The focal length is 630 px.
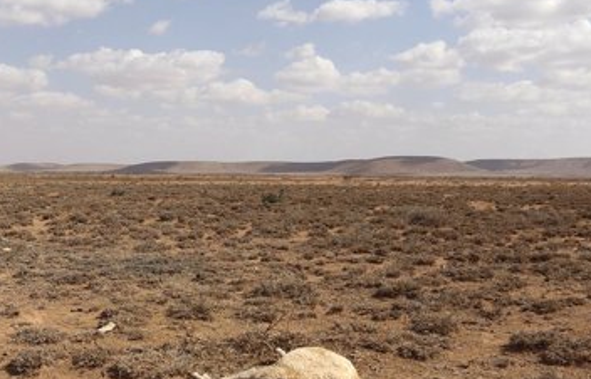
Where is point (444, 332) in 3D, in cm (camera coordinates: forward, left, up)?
(649, -145, -144)

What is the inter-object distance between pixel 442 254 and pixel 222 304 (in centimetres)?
624

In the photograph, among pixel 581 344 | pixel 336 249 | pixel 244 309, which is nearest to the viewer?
pixel 581 344

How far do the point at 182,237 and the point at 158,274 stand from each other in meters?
5.03

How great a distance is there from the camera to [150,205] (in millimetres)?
23519

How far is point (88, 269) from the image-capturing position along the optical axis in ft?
30.2

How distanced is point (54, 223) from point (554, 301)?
12303 millimetres

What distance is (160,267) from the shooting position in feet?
31.3

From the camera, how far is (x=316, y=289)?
871 centimetres

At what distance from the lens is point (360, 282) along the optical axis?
30.2 ft

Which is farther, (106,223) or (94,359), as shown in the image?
(106,223)

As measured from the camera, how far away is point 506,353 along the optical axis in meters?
5.94

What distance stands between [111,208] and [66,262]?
11.7 meters

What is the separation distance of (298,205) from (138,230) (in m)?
10.4

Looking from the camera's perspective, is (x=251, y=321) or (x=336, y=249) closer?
(x=251, y=321)

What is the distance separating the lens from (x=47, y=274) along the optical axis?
860cm

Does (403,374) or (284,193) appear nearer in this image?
(403,374)

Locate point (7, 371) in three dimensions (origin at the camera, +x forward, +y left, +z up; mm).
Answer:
(4579, 2217, -1407)

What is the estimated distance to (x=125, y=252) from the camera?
11.7m

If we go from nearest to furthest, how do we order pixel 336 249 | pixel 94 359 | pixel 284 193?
pixel 94 359
pixel 336 249
pixel 284 193

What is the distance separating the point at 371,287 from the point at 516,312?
78.4 inches

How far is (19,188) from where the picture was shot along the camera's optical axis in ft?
115

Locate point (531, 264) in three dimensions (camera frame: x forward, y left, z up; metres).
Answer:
(11.33, -3.95, -1.30)
